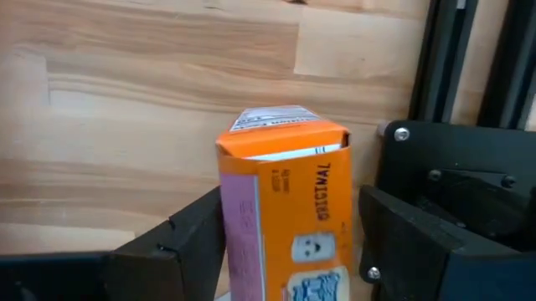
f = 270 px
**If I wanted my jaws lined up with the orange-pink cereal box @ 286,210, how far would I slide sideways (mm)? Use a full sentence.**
Relative to the jaws, the side-to-side position of the orange-pink cereal box @ 286,210 is 7 mm left.

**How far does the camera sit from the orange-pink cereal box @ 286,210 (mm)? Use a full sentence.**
Measured from the camera, the orange-pink cereal box @ 286,210 is 78 mm away.

